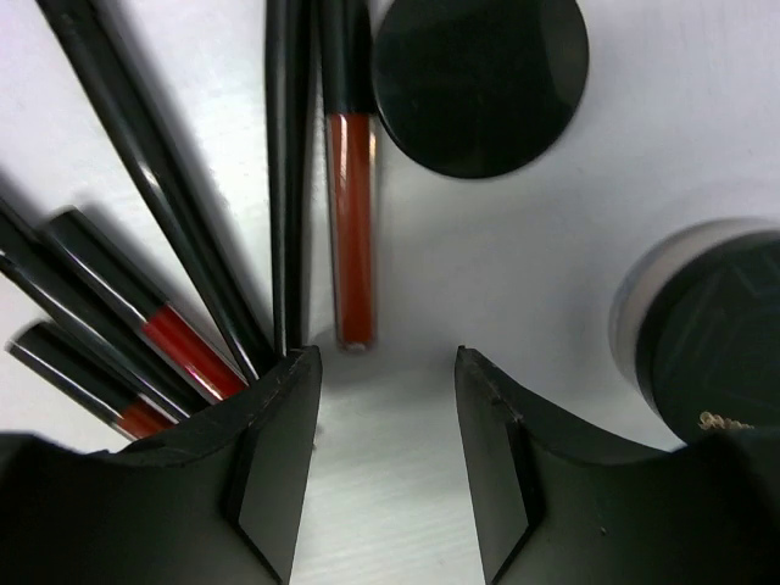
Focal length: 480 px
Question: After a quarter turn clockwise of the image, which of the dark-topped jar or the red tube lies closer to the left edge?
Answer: the dark-topped jar

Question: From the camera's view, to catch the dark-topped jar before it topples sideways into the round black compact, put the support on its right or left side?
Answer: left

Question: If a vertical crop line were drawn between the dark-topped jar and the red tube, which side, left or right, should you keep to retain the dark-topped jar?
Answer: right

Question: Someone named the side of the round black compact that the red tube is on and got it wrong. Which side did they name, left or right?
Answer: right

